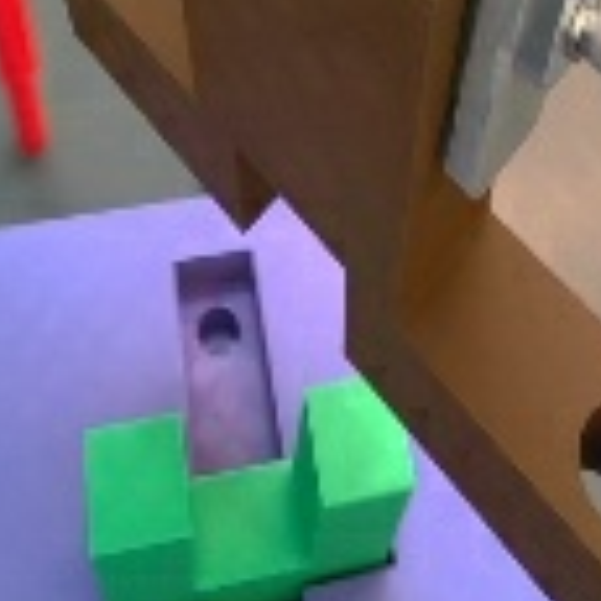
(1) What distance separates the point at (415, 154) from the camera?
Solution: 14.0 cm
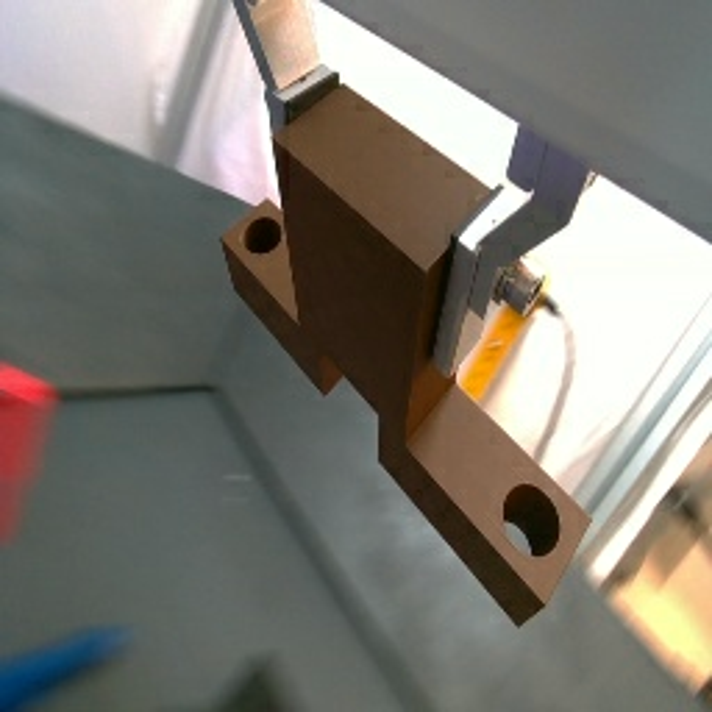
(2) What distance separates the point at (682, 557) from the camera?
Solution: 77.4 cm
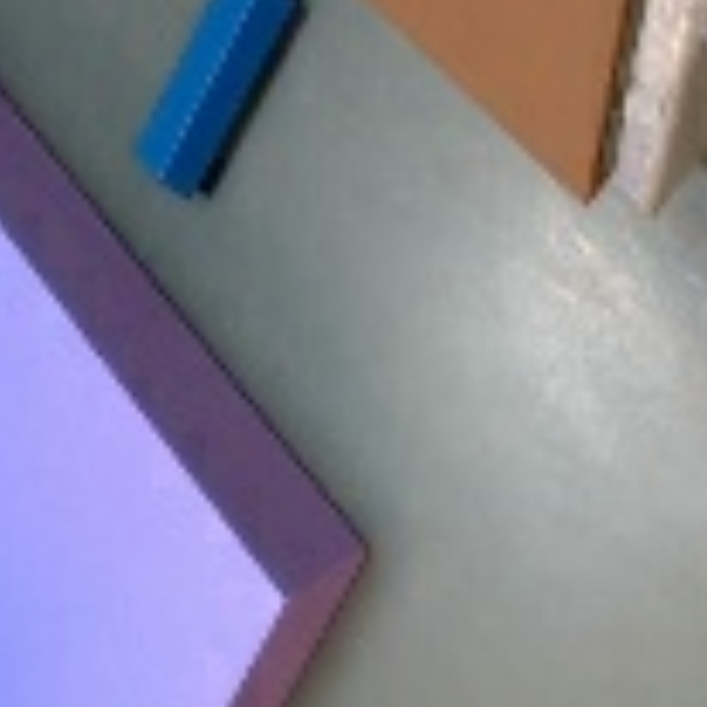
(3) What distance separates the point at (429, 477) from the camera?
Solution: 30.2 cm
